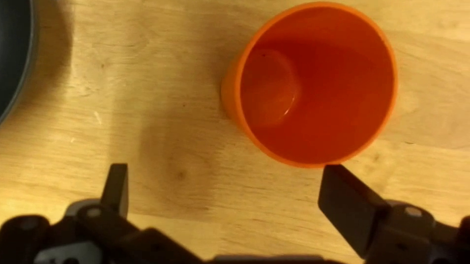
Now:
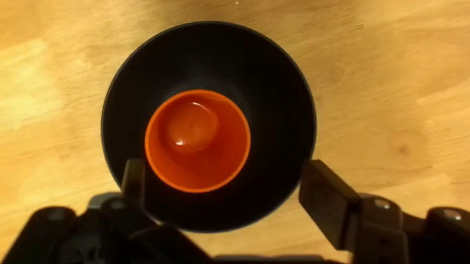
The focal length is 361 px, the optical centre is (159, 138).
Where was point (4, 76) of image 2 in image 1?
out of view
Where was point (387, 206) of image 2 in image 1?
on the gripper
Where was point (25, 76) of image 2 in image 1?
out of view
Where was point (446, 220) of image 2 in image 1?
on the gripper
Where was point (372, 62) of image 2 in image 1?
[184, 47]
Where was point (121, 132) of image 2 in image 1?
out of view
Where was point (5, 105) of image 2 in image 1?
out of view
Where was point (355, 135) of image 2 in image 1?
[132, 133]
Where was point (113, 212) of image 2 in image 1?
on the gripper
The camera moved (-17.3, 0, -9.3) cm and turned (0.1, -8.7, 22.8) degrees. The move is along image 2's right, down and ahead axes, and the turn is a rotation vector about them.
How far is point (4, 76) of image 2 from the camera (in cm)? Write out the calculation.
In image 1: out of view, so can't triangulate
Depth ≈ 36.3 cm
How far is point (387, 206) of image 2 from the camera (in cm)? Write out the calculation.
In image 1: it moves with the camera, so can't triangulate
Depth ≈ 12.0 cm
